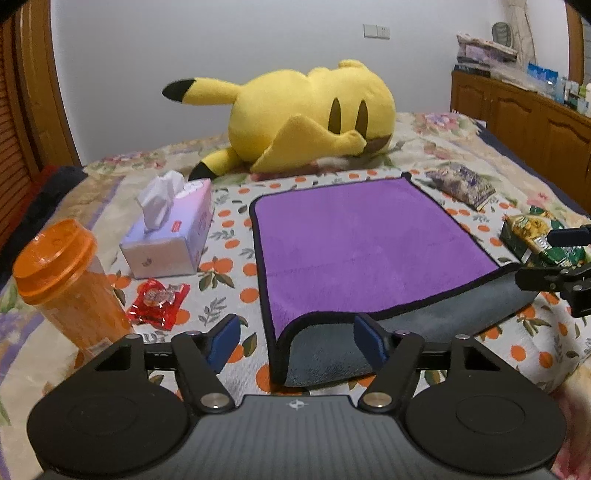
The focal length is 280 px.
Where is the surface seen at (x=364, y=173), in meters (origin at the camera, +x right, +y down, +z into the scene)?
(0.127, -0.159, 0.505)

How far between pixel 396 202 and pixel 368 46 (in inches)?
57.79

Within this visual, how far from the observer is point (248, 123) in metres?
0.498

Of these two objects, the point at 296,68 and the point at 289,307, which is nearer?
the point at 289,307

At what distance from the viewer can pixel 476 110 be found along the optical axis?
1301mm

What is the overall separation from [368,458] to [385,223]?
1.154ft

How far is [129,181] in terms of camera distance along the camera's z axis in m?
0.587

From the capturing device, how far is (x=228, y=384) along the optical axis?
0.670ft

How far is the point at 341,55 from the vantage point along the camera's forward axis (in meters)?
1.284

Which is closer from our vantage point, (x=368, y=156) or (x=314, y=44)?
(x=368, y=156)

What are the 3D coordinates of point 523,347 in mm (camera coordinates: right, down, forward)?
(227, 93, 195)

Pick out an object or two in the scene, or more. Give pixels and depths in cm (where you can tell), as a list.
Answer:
- purple towel (362, 244): 33.2 cm
- wooden cabinet (525, 111)
- tissue box (170, 233): 28.2 cm
- yellow plush (307, 118): 44.1 cm
- red wrapper (157, 303): 25.8 cm
- orange bottle (63, 284): 13.7 cm

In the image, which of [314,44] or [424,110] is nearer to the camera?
[314,44]

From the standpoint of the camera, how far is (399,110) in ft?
5.084

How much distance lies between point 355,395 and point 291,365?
58mm

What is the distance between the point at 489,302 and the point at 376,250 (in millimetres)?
149

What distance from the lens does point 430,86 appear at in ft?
4.733

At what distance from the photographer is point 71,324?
0.154 metres
